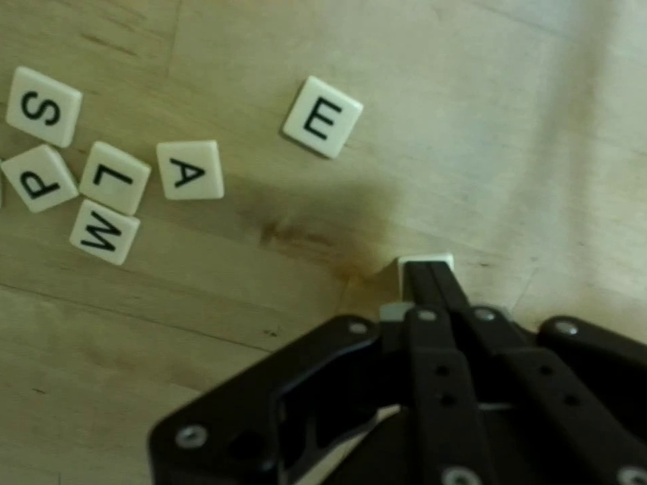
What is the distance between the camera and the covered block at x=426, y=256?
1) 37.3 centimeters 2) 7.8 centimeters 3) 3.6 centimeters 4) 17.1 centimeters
4)
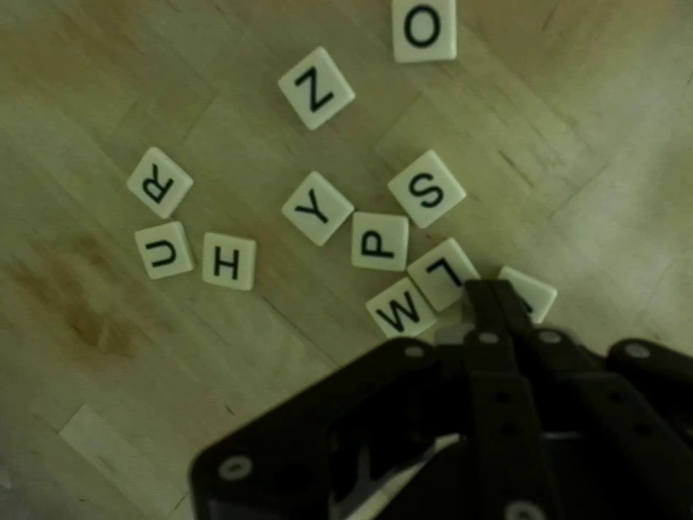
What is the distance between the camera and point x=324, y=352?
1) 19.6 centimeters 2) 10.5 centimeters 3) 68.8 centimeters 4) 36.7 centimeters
1)
